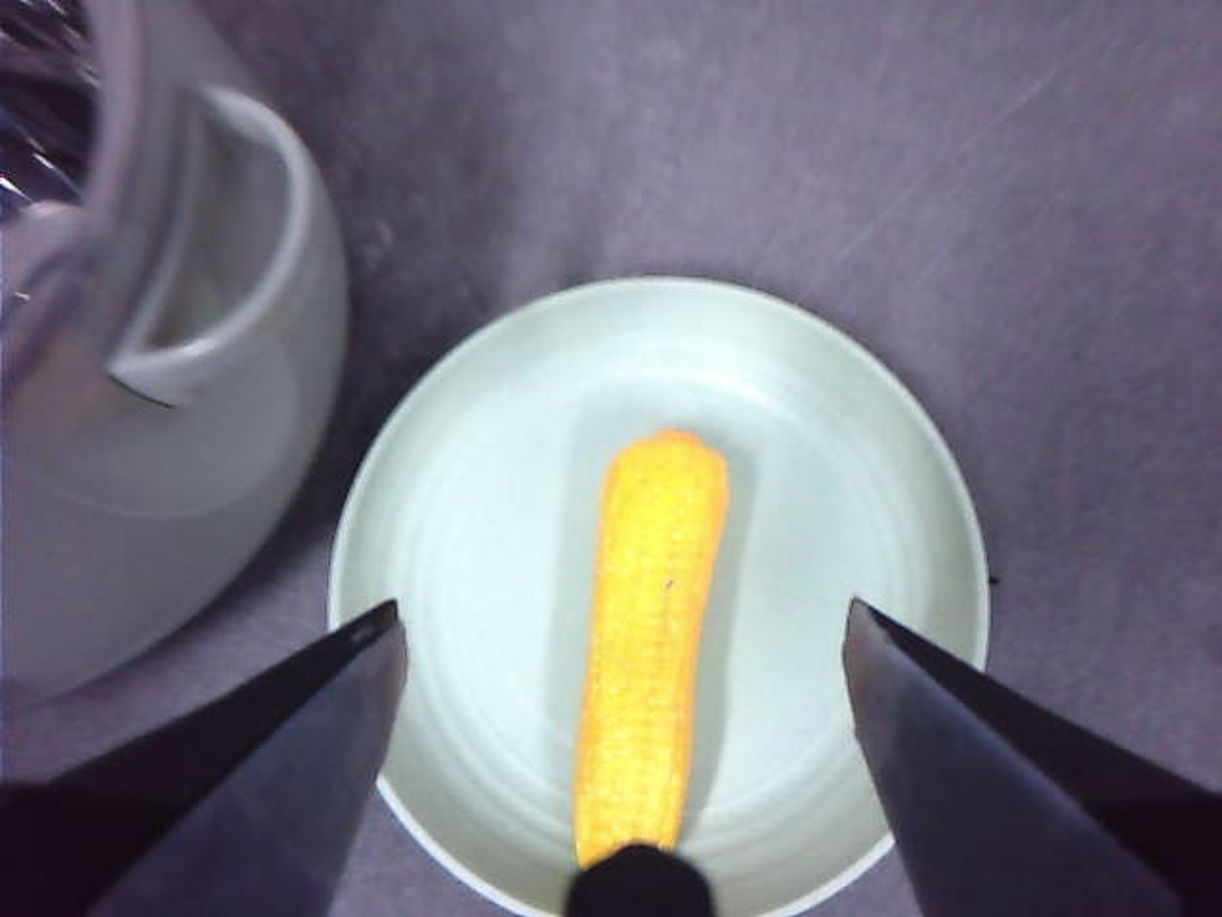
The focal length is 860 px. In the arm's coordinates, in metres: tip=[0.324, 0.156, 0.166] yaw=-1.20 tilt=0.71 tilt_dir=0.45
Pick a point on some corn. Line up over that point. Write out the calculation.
Corn: at (669, 488)
Going straight down, the gripper lands at: (647, 683)
Offset right in the image ~ 0.006 m
Offset up in the image ~ 0.056 m
Image right, in the arm's axes = (cos(yaw), sin(yaw)) = (cos(-1.20), sin(-1.20)) = (0.362, -0.932)
Image up, in the arm's axes = (-sin(yaw), cos(yaw)) = (0.932, 0.362)
Move = offset right * image right + offset up * image up = 0.006 * (0.362, -0.932) + 0.056 * (0.932, 0.362) = (0.054, 0.015) m
New position = tip + move = (0.324, 0.156) + (0.054, 0.015) = (0.378, 0.171) m
Length of the move = sqrt(0.054**2 + 0.015**2) = 0.056 m
Lined up before moving (within 0.02 m)? 0.056 >= 0.02, so no
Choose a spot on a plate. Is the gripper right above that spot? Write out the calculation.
Plate: at (468, 524)
Going straight down, the gripper lands at: (647, 683)
Offset right in the image ~ -0.063 m
Offset up in the image ~ 0.054 m
Image right, in the arm's axes = (cos(yaw), sin(yaw)) = (cos(-1.20), sin(-1.20)) = (0.362, -0.932)
Image up, in the arm's axes = (-sin(yaw), cos(yaw)) = (0.932, 0.362)
Move = offset right * image right + offset up * image up = -0.063 * (0.362, -0.932) + 0.054 * (0.932, 0.362) = (0.028, 0.078) m
New position = tip + move = (0.324, 0.156) + (0.028, 0.078) = (0.352, 0.234) m
Length of the move = sqrt(0.028**2 + 0.078**2) = 0.083 m
Lined up (within 0.02 m)? 0.083 >= 0.02, so no
